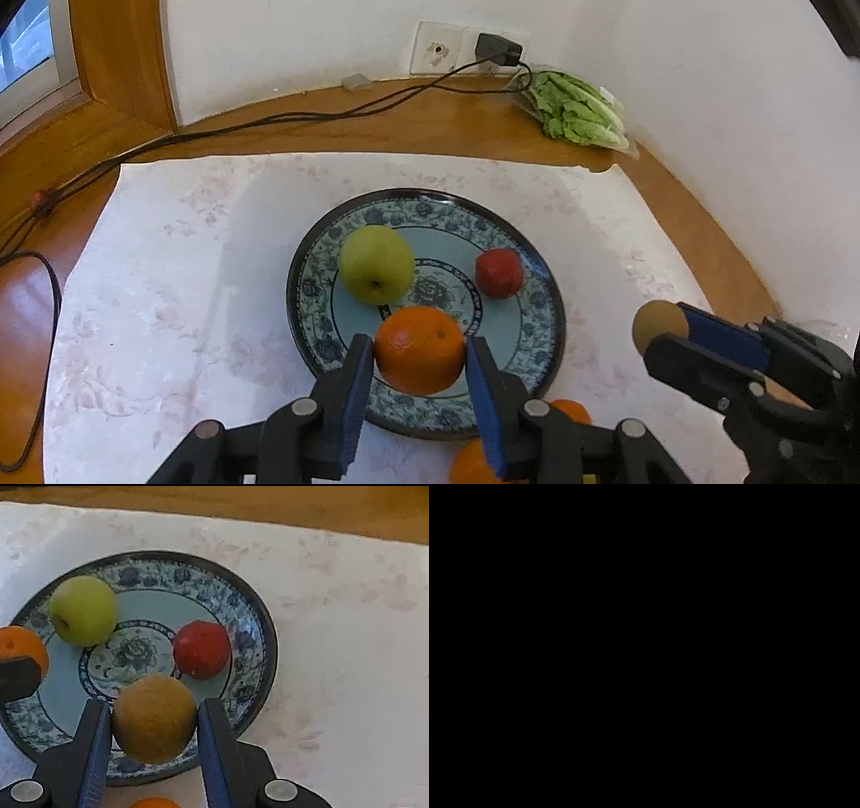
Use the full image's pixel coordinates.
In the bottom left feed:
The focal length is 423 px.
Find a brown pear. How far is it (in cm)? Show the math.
Location: (154, 717)
Opposite edges: (136, 680), (172, 758)
Size in pixels = sqrt((172 - 136)^2 + (758 - 680)^2) = 86 px
Actual size: about 2.5 cm
Depth = focal length * actual size / size in pixels = 423 * 2.5 / 86 = 12.3 cm
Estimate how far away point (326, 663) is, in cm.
24.2
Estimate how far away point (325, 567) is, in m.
0.30
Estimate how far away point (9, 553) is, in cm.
37.3
